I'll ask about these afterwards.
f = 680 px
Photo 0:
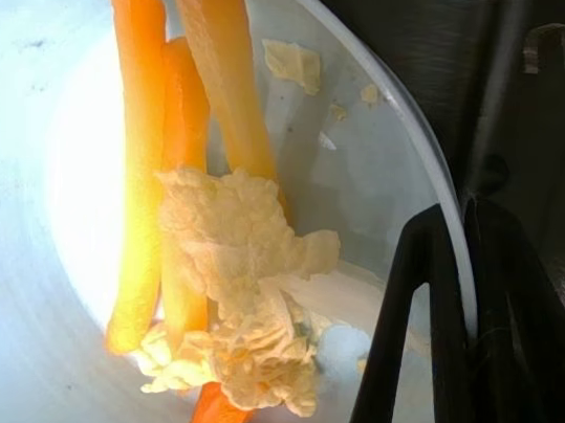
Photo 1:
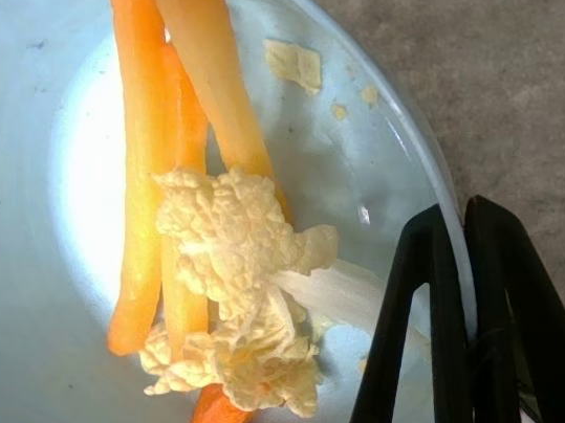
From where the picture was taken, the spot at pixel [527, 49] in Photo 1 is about 64 centimeters away.
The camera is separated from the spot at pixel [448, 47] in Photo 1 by 66 centimeters.
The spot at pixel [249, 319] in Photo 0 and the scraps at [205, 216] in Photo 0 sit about 2 centimeters from each other.
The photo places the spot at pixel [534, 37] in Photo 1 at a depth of 63 centimeters.
